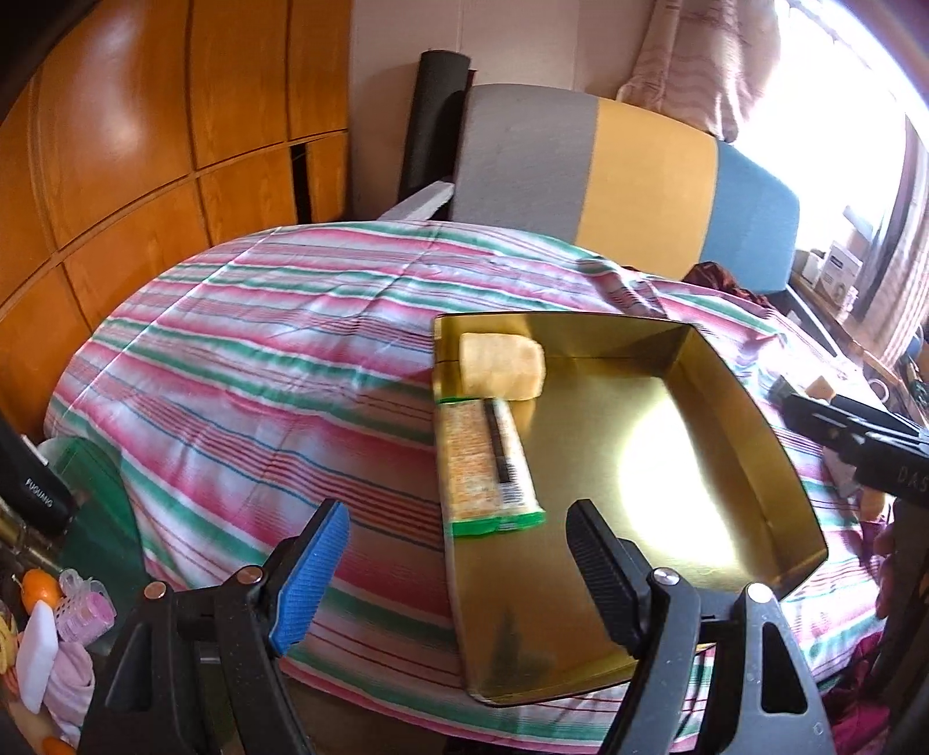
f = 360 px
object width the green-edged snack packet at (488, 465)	5.7 cm
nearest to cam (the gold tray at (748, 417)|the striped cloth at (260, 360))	The gold tray
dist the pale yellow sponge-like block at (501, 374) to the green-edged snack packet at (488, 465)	7.8 cm
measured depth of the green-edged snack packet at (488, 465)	22.2 cm
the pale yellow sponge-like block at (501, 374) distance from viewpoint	26.9 cm
